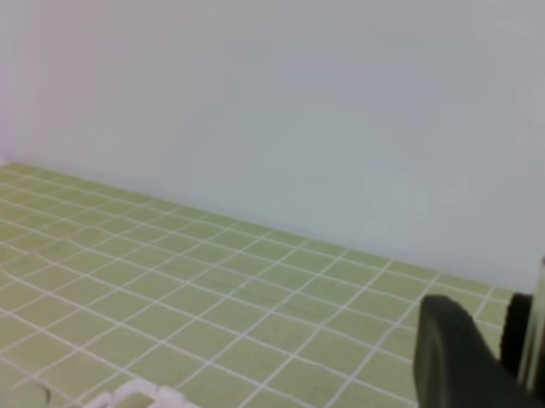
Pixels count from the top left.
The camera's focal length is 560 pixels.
### Estimate how far from the lens the point at [8, 254] is.
A: 1234mm B: 592mm C: 2574mm
B

### Find the depth of the point at [93, 43].
A: 735mm B: 2800mm C: 377mm D: 1435mm
A

### In this picture, how far from the camera is the point at [20, 110]?
A: 882mm B: 1353mm
A

### Does the point at [93, 36] lie beyond 1000mm of the camera?
A: Yes B: No
B

### Estimate how far from the lens the point at [273, 238] is.
A: 988mm B: 616mm C: 384mm D: 240mm
B

### Checking: how far is the point at [480, 181] from my camera right now?
A: 298mm B: 500mm
B

### How far is the point at [8, 254] to the point at [273, 238]?
A: 520mm B: 281mm
B

